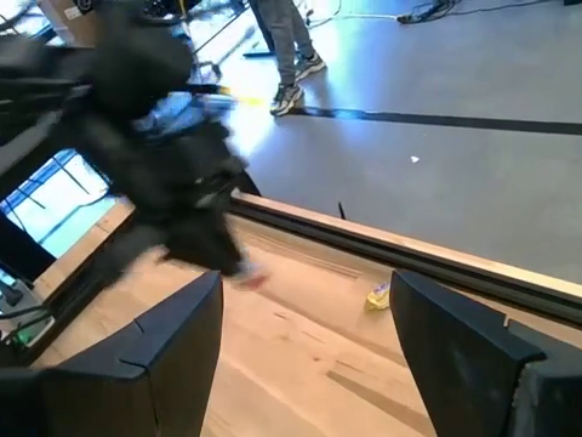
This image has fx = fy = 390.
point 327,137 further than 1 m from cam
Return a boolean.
True
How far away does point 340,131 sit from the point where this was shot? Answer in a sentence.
Its depth is about 2.19 m.
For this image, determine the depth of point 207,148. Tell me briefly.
0.30 m or so.
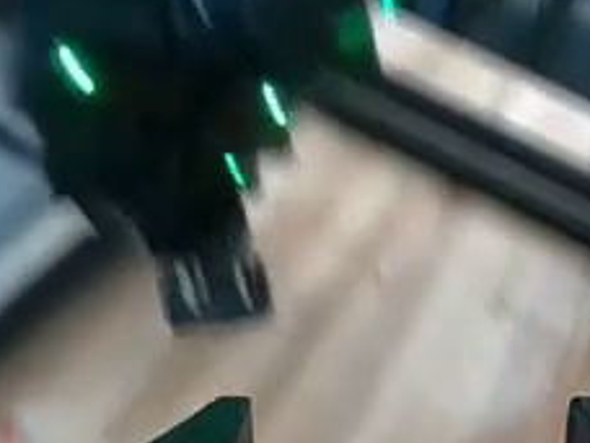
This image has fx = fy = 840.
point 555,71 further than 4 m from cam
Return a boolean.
False
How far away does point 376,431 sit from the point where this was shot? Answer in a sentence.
Its depth is about 0.47 m.
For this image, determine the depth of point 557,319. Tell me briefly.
0.56 m or so.
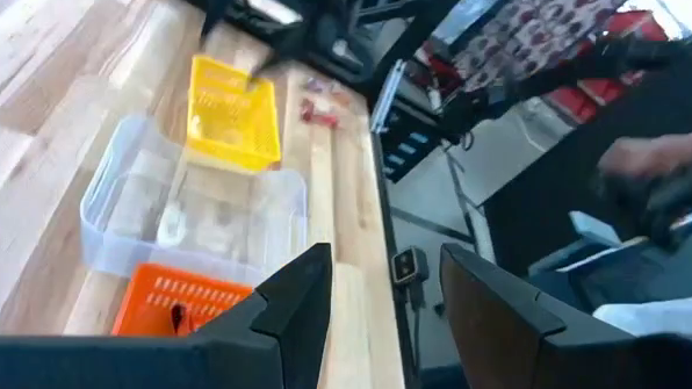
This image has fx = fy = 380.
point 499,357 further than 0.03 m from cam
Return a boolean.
True
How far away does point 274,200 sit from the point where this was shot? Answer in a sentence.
Its depth is about 0.51 m.
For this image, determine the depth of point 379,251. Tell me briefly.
0.57 m or so.
